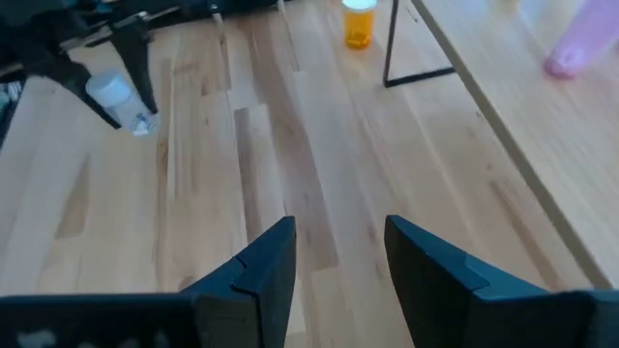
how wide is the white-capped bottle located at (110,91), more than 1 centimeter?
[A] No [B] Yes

B

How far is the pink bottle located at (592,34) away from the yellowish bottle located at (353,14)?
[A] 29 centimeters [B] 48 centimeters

A

